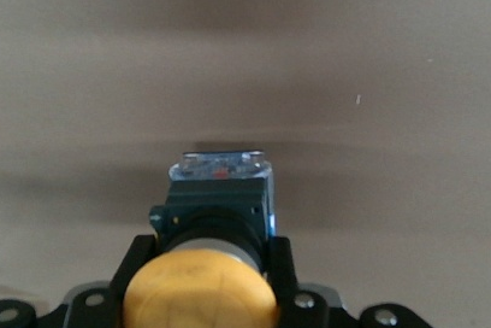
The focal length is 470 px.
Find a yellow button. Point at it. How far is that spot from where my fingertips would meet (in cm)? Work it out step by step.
Where the fingertips would meet: pixel (214, 265), depth ≈ 16.4 cm
Yellow button: pixel (200, 311), depth ≈ 11.2 cm
Forward = object depth - fingertip depth = 11.2 - 16.4 = -5.2 cm
Right of the fingertips ≈ 0.0 cm
Down from the fingertips ≈ -0.8 cm
Total distance = sqrt(forward^2 + right^2 + down^2) = sqrt((-5.2)^2 + 0.0^2 + (-0.8)^2) = 5.3 cm
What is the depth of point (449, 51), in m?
0.177
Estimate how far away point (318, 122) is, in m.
0.189
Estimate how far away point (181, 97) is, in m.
0.189
